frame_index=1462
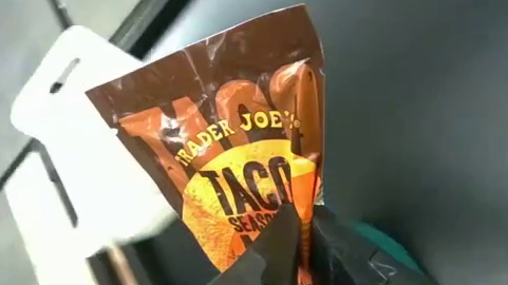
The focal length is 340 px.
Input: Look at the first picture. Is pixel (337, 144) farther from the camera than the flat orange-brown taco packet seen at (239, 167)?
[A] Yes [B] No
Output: A
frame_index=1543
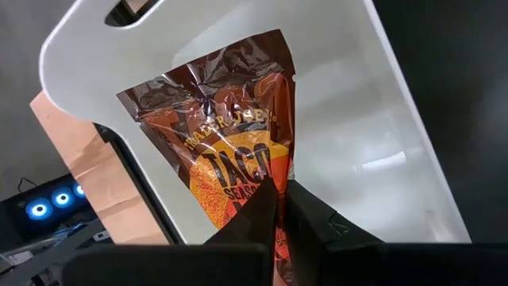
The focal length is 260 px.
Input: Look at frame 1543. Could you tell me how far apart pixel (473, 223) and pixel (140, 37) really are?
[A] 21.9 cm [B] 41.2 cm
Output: A
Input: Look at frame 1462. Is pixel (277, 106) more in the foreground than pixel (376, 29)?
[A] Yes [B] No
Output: A
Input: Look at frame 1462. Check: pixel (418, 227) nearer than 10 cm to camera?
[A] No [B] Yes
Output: A
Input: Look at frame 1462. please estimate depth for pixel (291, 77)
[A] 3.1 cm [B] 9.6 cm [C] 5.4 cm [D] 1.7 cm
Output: B
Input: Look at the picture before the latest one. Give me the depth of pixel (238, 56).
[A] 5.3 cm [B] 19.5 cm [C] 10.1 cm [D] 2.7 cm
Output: C
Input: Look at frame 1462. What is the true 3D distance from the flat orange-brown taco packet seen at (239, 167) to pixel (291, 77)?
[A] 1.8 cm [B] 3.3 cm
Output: B
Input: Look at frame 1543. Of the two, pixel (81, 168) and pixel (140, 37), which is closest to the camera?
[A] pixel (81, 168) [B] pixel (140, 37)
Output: B
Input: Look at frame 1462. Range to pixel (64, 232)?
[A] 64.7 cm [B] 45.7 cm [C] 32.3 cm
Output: B
